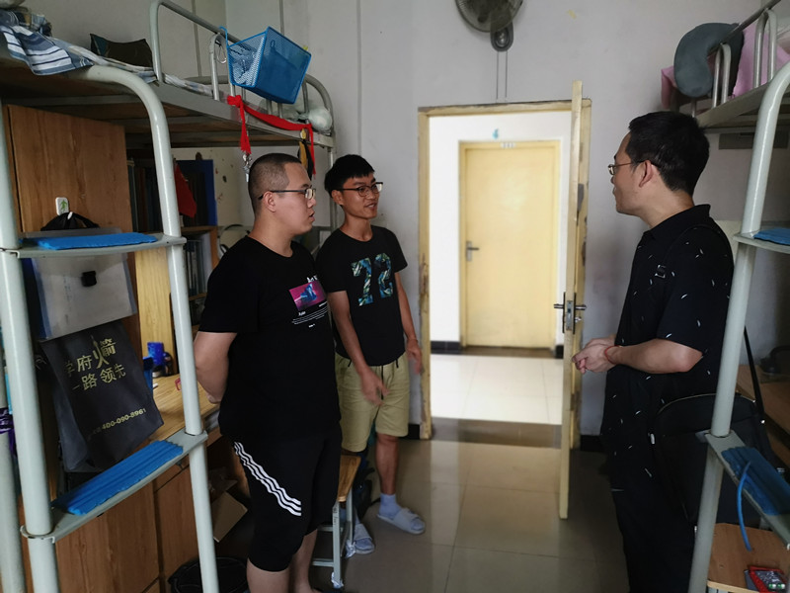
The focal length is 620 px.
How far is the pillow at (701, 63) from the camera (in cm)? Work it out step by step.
Opposite edges: (706, 23), (706, 96)
Physical size ≈ 34.0 cm
Size in the image = 96 - 23 = 73 px
Depth = focal length × physical size / size in the image = 620 × 34.0 / 73 = 288.8 cm
